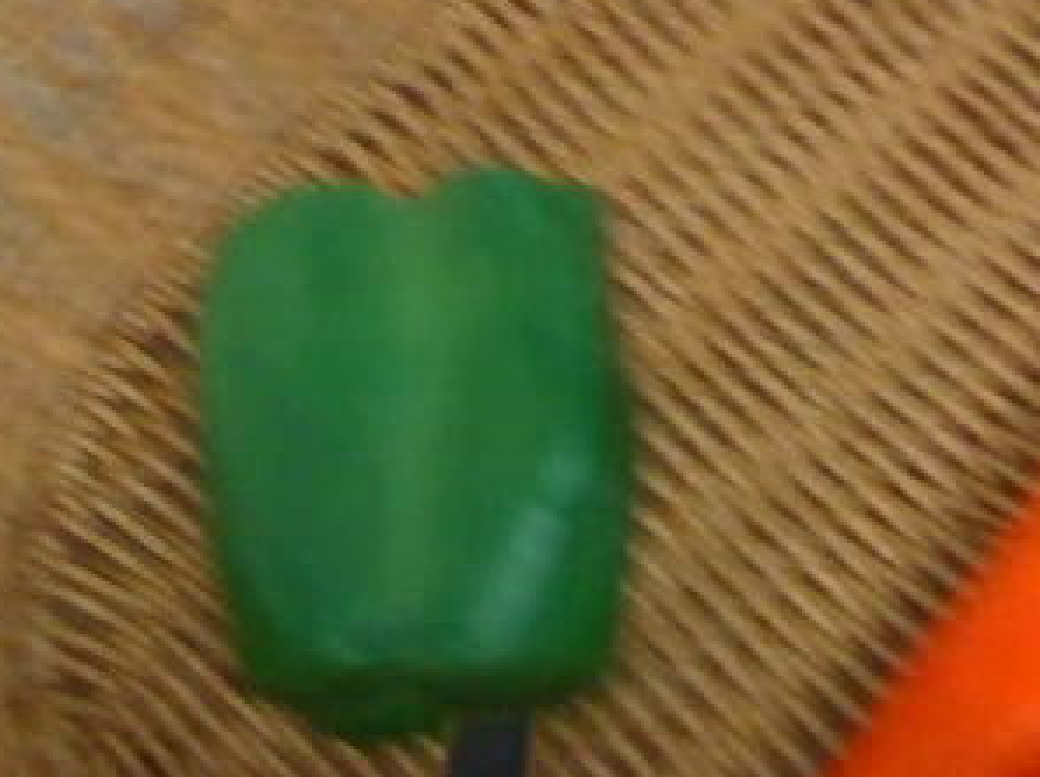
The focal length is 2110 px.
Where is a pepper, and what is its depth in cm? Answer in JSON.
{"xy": [411, 446], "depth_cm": 28.8}
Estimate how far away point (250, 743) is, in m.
0.342
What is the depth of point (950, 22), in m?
0.374
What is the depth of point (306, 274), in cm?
29.5
